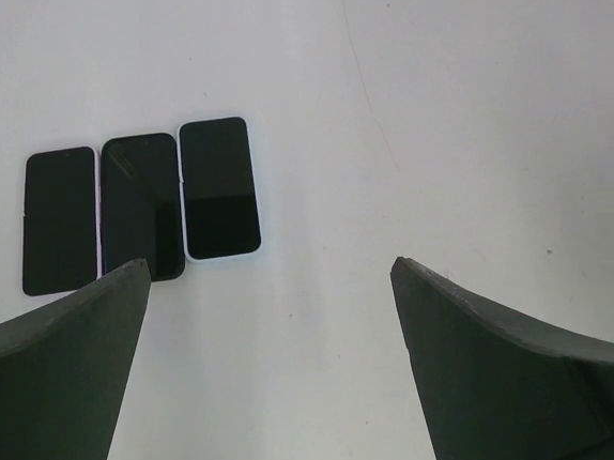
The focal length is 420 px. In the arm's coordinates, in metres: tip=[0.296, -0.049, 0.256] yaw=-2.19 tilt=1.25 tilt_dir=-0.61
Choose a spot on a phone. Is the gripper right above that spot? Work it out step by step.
Phone: at (218, 182)
Going straight down, the gripper lands at: (276, 338)
Offset right in the picture ≈ -0.057 m
Offset up in the picture ≈ 0.149 m
Picture right, in the arm's axes = (cos(yaw), sin(yaw)) = (cos(-2.19), sin(-2.19)) = (-0.580, -0.814)
Picture up, in the arm's axes = (-sin(yaw), cos(yaw)) = (0.814, -0.580)
Move = offset right · picture right + offset up · picture up = -0.057 · (-0.580, -0.814) + 0.149 · (0.814, -0.580) = (0.154, -0.040) m
New position = tip + move = (0.296, -0.049) + (0.154, -0.040) = (0.450, -0.089) m
Distance to move = √(0.154² + (-0.040)²) = 0.159 m
Lined up (within 0.02 m)? 0.159 ≥ 0.02, so no
